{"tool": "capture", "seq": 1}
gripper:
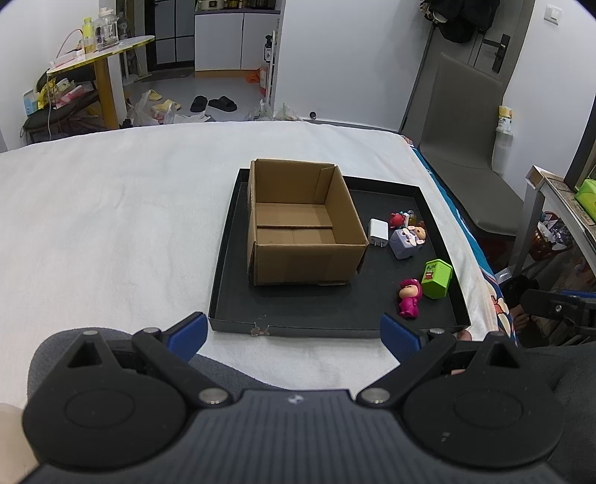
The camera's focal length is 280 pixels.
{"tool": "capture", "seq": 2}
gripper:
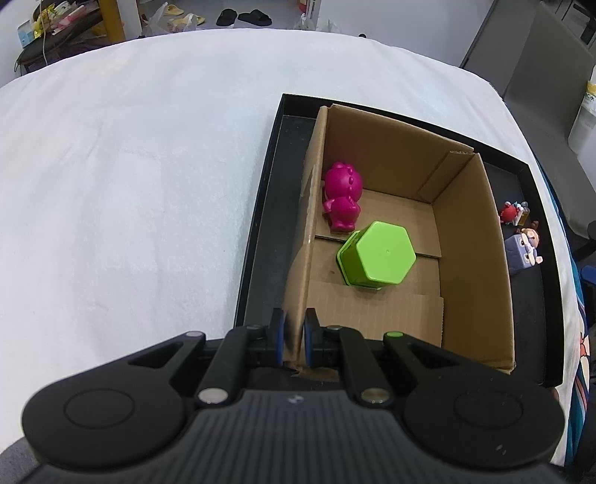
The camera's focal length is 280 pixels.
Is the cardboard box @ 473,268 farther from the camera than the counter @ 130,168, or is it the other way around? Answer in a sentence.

The counter is farther.

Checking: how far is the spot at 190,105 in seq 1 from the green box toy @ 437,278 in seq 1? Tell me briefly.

About 80.4 inches.

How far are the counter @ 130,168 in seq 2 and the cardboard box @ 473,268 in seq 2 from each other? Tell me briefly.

Around 14.5 inches.

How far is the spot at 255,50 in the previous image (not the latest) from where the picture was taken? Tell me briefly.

Roughly 84.0 inches.

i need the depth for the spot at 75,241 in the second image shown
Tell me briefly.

9.3 inches, roughly.

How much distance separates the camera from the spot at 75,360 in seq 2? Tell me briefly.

7.4 inches, roughly.

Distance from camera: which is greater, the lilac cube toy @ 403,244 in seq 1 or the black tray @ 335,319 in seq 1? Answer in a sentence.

The lilac cube toy is deeper.

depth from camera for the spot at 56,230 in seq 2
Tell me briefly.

Looks like 9.3 inches.

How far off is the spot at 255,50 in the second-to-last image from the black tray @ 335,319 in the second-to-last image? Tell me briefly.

approx 104.9 inches

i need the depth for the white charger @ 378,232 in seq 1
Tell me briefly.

19.2 inches, roughly.

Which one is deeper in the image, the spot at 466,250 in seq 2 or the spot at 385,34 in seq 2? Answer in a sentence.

I'd go with the spot at 385,34 in seq 2.

